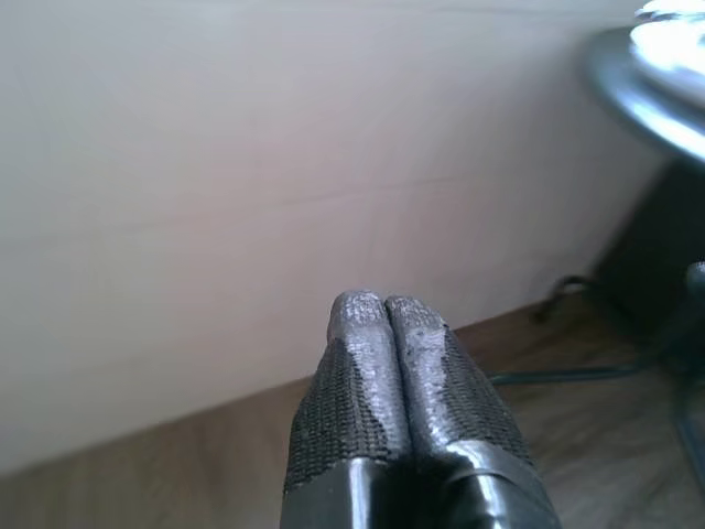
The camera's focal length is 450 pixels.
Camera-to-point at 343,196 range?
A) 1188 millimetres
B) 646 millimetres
B)
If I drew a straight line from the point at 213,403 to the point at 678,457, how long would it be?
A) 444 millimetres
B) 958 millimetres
B)
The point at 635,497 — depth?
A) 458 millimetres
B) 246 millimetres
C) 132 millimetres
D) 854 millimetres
D)
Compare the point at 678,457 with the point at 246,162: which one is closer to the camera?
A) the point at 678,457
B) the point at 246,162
B)
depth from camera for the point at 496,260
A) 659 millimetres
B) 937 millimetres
B)
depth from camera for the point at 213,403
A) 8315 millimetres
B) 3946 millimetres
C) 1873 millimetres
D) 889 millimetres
D)
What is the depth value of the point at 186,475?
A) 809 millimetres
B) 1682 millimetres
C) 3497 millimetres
A)
